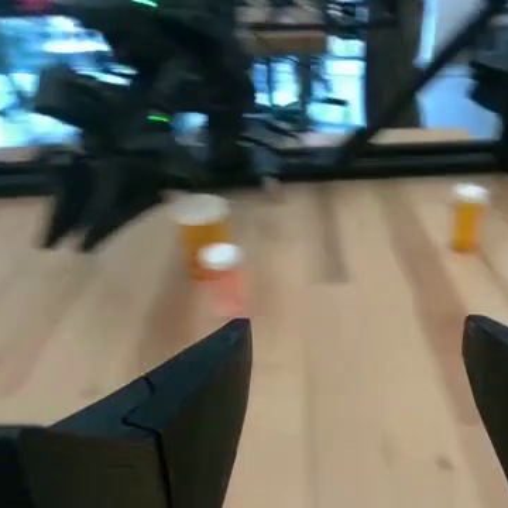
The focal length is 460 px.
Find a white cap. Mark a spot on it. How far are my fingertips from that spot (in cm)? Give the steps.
Where the fingertips would meet: at (357, 338), depth ~ 11.0 cm
White cap: at (220, 254), depth ~ 33.6 cm
Forward = object depth - fingertip depth = 33.6 - 11.0 = 22.6 cm
Right of the fingertips ~ -7.9 cm
Down from the fingertips ~ -2.2 cm
Straight-line distance = sqrt(forward**2 + right**2 + down**2) = sqrt(22.6**2 + (-7.9)**2 + (-2.2)**2) = 24.0 cm
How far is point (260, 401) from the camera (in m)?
0.300
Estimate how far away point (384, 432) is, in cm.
27.8
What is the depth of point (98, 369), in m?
0.328
